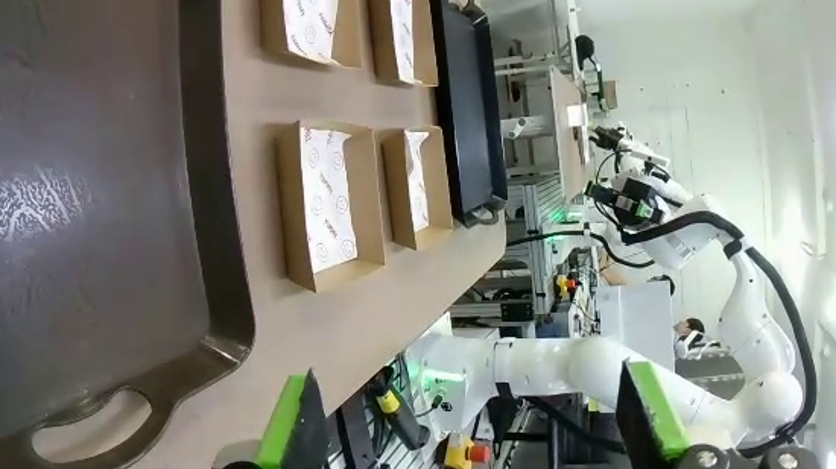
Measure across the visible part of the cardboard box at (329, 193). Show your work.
Real span ≈ 15.3 cm
Edge pixels: (323, 121), (338, 286)
Span in the image = √((338 - 323)² + (286 - 121)²) = 166 px
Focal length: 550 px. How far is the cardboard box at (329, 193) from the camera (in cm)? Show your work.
Depth = focal length × real span / span in the image = 550 × 15.3 / 166 = 50.7 cm
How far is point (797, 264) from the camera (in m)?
3.989
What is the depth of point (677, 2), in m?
4.193
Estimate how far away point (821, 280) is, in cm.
353.0
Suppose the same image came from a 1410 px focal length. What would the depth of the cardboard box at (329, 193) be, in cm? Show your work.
Depth = focal length × real span / span in the image = 1410 × 15.3 / 166 = 130.0 cm
